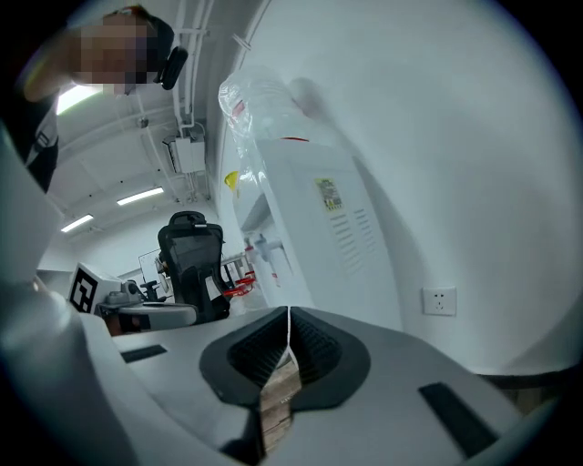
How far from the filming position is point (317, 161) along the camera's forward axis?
25.9cm

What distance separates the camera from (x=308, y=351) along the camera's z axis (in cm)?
7.5

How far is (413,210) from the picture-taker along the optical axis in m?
0.259

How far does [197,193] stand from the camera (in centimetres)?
370.2

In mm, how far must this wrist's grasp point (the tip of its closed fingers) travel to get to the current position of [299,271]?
94

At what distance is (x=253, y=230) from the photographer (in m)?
0.396

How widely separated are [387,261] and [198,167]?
11.250ft

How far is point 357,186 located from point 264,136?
27.9 cm

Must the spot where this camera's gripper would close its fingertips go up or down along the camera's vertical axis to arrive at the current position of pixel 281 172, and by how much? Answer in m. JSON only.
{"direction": "up", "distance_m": 0.160}

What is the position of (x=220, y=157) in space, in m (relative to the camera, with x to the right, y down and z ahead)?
(-1.074, -1.212, 1.777)

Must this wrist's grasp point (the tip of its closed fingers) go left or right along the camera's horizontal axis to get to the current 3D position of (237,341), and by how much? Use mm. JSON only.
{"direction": "left", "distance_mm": 20}

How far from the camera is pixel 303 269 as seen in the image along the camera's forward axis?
0.198m

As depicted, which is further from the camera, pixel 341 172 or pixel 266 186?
pixel 341 172

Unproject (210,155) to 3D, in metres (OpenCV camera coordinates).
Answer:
(-1.762, -1.801, 2.477)

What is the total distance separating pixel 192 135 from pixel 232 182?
2586mm

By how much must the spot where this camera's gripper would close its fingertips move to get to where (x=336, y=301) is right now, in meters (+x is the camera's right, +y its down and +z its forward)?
(0.083, 0.056, 0.109)

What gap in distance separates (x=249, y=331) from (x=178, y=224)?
0.917 m

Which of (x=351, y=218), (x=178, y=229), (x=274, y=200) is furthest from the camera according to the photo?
(x=178, y=229)

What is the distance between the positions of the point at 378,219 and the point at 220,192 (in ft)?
9.366

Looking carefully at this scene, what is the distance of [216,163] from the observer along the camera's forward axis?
2.197 metres

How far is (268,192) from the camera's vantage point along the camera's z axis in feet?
0.672

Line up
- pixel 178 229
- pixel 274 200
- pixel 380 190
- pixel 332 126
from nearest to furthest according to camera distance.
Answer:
pixel 274 200 → pixel 380 190 → pixel 332 126 → pixel 178 229

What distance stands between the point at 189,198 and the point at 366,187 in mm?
4987

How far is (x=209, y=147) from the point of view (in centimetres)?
231.1

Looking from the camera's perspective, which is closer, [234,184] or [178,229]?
[234,184]

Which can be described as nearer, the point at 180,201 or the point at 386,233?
the point at 386,233

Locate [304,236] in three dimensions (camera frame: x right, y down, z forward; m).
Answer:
(0.020, -0.002, 0.211)
